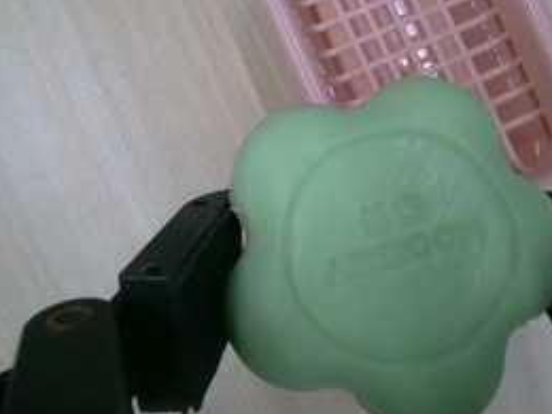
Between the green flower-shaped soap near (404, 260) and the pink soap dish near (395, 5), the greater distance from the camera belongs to the pink soap dish.
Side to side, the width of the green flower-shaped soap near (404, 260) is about 5.7 centimetres.
